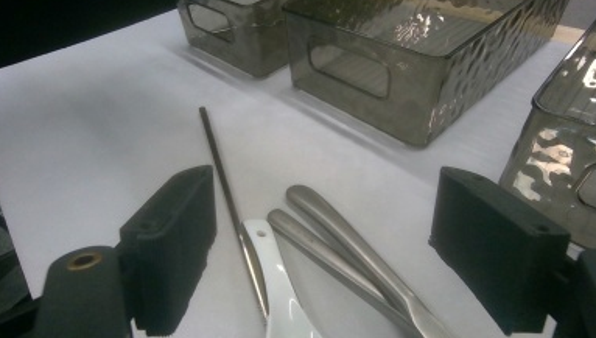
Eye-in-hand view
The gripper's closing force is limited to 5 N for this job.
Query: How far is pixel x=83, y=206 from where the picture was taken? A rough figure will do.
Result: about 249 millimeters
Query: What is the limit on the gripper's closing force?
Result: 5 N
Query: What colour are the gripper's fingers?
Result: Black
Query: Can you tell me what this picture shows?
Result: A robot gripper's view of a white tabletop with a few metal utensils, a white spoon-like utensil and some see-through smoky bins.
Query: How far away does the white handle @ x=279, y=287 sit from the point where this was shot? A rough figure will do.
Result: about 193 millimeters
